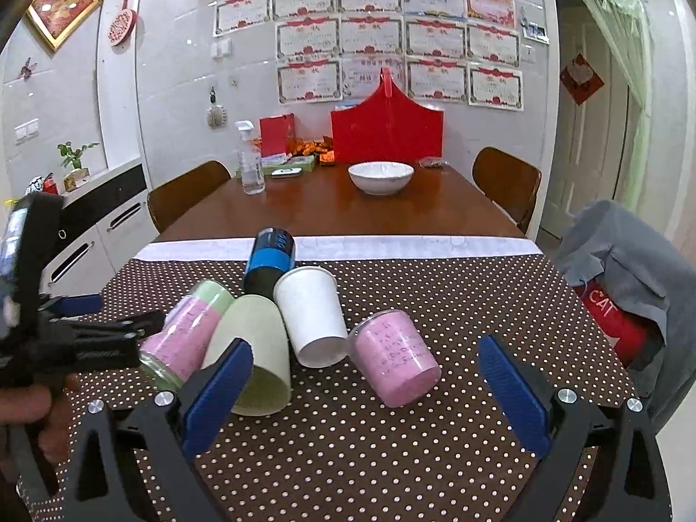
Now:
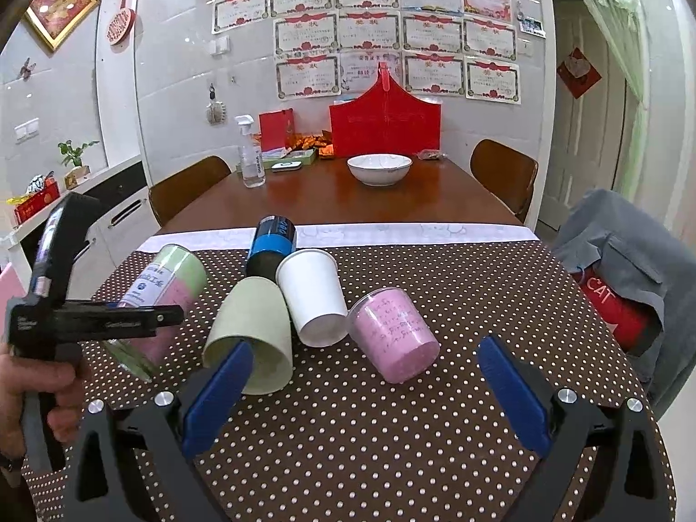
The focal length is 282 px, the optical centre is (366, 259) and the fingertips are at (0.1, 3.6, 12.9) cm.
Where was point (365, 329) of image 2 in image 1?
[365, 352]
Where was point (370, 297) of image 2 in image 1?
[370, 320]
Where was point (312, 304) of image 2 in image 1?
[311, 325]
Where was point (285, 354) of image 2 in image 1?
[283, 379]
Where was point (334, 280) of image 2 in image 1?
[333, 299]
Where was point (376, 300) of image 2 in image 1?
[376, 324]
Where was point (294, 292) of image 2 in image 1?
[292, 311]
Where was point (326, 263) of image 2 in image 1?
[325, 282]
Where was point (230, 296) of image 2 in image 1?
[227, 316]
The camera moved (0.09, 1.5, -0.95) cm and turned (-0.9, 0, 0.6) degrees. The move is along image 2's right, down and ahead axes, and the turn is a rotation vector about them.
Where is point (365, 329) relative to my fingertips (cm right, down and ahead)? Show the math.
In image 1: (365, 352)
Lens distortion: too large to triangulate
Estimated depth ~ 23.7 cm
Right of the camera = (x - centre x) * depth / focal length = (365 - 366) * 23.7 / 282 = -0.1 cm
Down from the camera = (y - centre y) * depth / focal length = (329 - 259) * 23.7 / 282 = 5.9 cm
From the fingertips = (right, down, depth) - fingertips = (-0.1, 5.9, 23.7) - (0.1, 3.6, 12.9) = (-0.2, 2.3, 10.8) cm
Between the fingers? no
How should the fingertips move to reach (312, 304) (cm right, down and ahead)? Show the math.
In image 1: (311, 325)
Lens distortion: too large to triangulate
Estimated depth ~ 25.6 cm
Right of the camera = (x - centre x) * depth / focal length = (312 - 366) * 25.6 / 282 = -4.9 cm
Down from the camera = (y - centre y) * depth / focal length = (304 - 259) * 25.6 / 282 = 4.1 cm
From the fingertips = (right, down, depth) - fingertips = (-4.9, 4.1, 25.6) - (0.1, 3.6, 12.9) = (-5.0, 0.5, 12.7) cm
Between the fingers? no
